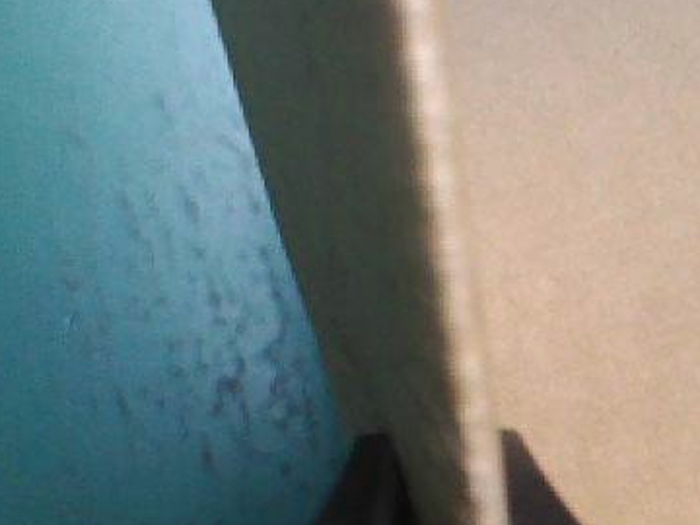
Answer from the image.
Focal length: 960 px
Need the closer of the spot at pixel 129,508 and the spot at pixel 405,428 to the camera.

The spot at pixel 405,428

What's the camera depth reading for the spot at pixel 205,483 in mm? Roughly is fine. Say it as you would aloud.

Two hundred fifty-one millimetres

Tell me the distance from the viewpoint to the spot at pixel 389,424. Give it in mm. Roughly is fine. Say it as you would aloud.

One hundred thirteen millimetres

